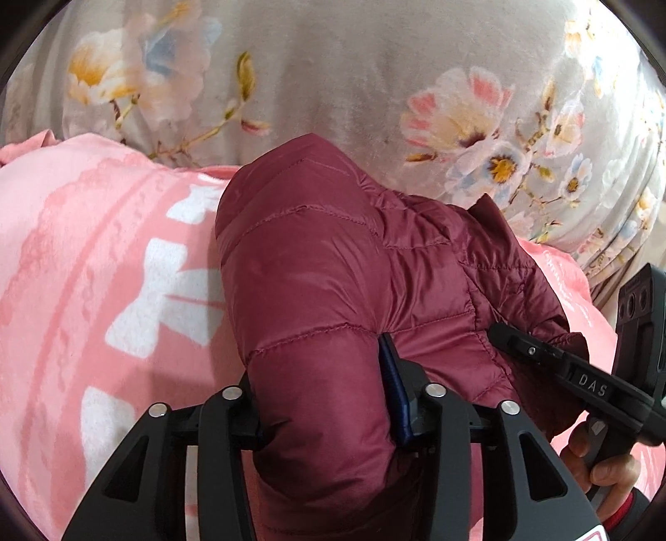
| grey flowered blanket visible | Yes. |
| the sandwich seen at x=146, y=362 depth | Can't see any sandwich. |
